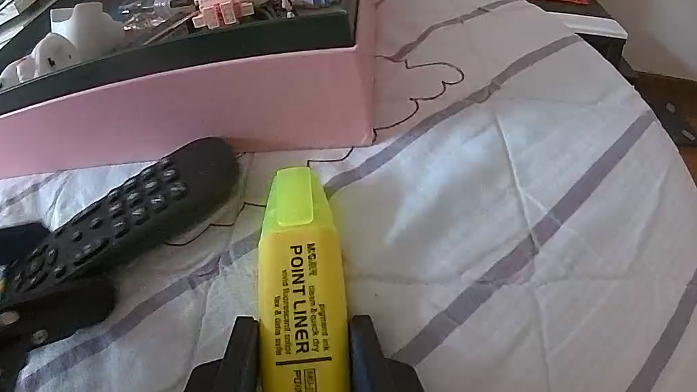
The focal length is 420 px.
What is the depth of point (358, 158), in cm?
16.4
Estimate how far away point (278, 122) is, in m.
0.17
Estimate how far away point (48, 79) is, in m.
0.16
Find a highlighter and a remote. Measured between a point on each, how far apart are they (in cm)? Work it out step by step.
Highlighter: at (302, 286), depth ≈ 11.5 cm
Remote: at (192, 181), depth ≈ 15.8 cm
Offset across the image ≈ 5.4 cm
Depth offset = 15.8 - 11.5 = 4.3 cm
Total distance = sqrt(offset across the image^2 + depth offset^2) = sqrt(5.4^2 + 4.3^2) = 6.9 cm
